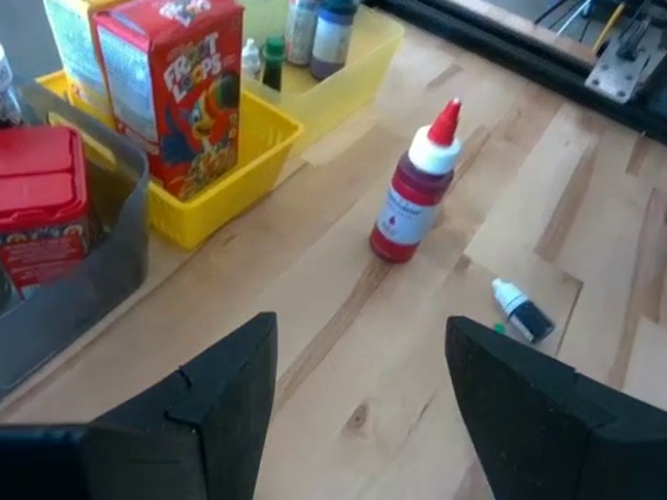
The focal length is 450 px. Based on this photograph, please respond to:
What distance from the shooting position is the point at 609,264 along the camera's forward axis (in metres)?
0.364

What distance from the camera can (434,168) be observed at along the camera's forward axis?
25.9 centimetres

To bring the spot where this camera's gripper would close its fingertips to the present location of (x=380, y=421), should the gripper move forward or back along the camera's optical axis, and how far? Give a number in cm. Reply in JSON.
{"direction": "forward", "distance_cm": 13.7}

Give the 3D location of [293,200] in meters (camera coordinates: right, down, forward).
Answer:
(-0.030, -0.037, 0.341)

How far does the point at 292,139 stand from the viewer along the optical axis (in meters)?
0.297

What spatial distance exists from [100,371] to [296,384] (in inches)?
4.12

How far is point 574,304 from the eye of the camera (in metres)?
0.329

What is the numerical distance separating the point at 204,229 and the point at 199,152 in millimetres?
53

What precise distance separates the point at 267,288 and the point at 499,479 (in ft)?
0.716

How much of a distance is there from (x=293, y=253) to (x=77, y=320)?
0.137 metres

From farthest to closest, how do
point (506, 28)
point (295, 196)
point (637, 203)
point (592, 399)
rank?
1. point (506, 28)
2. point (637, 203)
3. point (295, 196)
4. point (592, 399)

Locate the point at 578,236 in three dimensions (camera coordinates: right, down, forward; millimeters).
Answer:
(204, -11, 378)

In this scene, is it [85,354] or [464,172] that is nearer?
[85,354]

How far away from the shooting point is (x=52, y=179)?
19.7 centimetres

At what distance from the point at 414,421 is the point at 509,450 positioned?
18.3cm

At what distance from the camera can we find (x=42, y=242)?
0.641 feet

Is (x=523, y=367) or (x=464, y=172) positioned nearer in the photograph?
(x=523, y=367)

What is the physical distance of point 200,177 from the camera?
31.2 cm

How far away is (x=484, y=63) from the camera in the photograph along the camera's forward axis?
0.549 m

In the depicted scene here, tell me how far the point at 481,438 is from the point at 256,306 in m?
0.204

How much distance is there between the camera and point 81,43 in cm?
24.5

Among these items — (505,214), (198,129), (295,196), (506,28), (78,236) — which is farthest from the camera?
(506,28)

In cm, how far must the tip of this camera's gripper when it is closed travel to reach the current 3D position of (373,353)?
16.9

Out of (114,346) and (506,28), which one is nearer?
(114,346)

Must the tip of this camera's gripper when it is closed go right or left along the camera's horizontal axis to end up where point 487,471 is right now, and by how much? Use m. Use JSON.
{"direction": "right", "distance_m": 0.022}

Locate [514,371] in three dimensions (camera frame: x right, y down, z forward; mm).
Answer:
(31, 21, 76)

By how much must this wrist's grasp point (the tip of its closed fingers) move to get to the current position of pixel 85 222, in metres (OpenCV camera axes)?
(-0.120, -0.032, 0.091)
